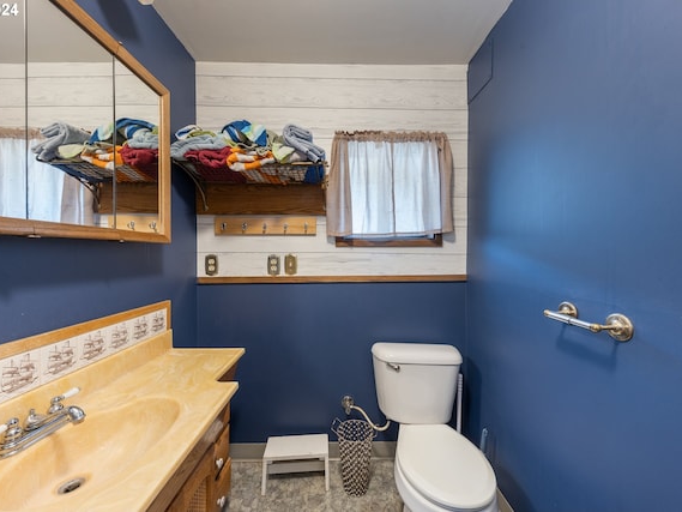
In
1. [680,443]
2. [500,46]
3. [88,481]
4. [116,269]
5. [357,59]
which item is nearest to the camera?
[680,443]

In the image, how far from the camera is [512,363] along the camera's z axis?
4.47 ft

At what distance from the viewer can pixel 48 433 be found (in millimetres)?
815

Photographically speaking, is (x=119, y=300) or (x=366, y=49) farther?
(x=366, y=49)

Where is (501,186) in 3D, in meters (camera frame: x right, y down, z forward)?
(0.80, -0.35, 1.45)

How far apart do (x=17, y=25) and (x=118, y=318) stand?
0.94 metres

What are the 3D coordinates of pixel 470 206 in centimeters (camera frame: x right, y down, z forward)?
(81, -31, 182)

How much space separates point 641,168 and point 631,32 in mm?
374

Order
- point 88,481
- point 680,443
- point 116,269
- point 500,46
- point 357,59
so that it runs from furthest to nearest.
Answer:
1. point 357,59
2. point 500,46
3. point 116,269
4. point 88,481
5. point 680,443

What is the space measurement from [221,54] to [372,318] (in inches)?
71.9

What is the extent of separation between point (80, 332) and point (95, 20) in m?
1.10

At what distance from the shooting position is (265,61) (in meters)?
1.82

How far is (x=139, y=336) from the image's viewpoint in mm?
1300

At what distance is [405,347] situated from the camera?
5.50ft

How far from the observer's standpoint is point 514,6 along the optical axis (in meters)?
1.34

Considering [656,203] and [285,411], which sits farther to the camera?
[285,411]

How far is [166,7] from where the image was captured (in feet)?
4.68

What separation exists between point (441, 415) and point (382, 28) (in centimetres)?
208

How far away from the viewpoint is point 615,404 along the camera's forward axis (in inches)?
33.0

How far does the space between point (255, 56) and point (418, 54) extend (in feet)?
3.19

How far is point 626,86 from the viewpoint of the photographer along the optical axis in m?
0.79

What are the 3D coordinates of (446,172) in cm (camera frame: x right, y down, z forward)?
(65, -51, 179)

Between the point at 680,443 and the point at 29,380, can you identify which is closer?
the point at 680,443
